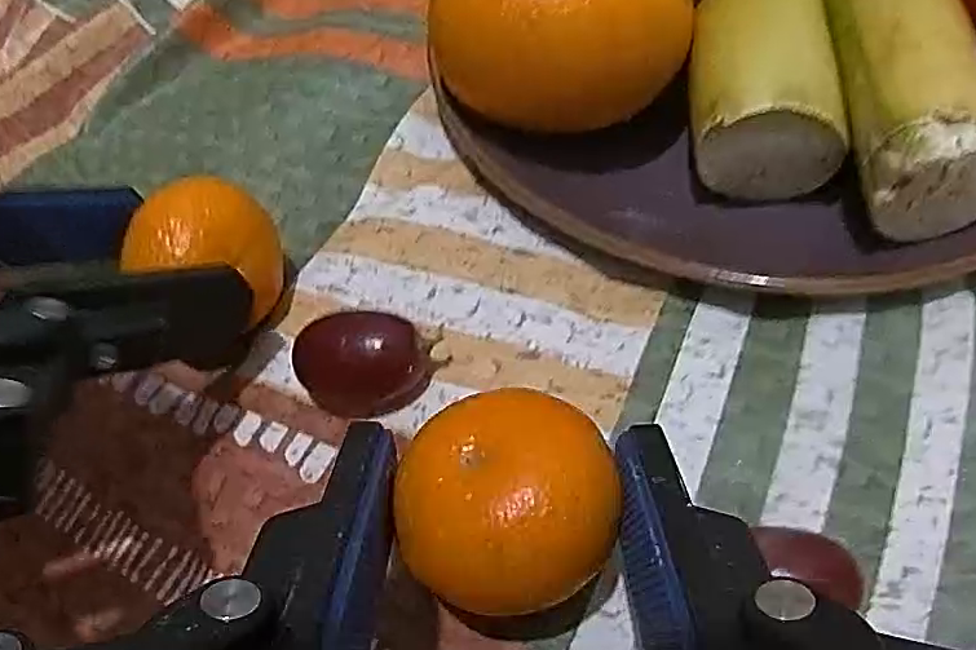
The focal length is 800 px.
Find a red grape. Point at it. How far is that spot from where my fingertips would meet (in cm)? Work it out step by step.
Where the fingertips would meet: pixel (503, 478), depth ≈ 12.9 cm
Red grape: pixel (354, 354), depth ≈ 15.2 cm
Ahead = object depth − fingertip depth = 15.2 − 12.9 = 2.3 cm
Right of the fingertips ≈ -2.9 cm
Down from the fingertips ≈ -1.8 cm
Straight-line distance = √(ahead² + right² + down²) = √(2.3² + (-2.9)² + (-1.8)²) = 4.1 cm
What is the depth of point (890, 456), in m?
0.13
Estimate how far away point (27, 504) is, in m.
0.09
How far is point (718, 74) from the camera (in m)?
0.17
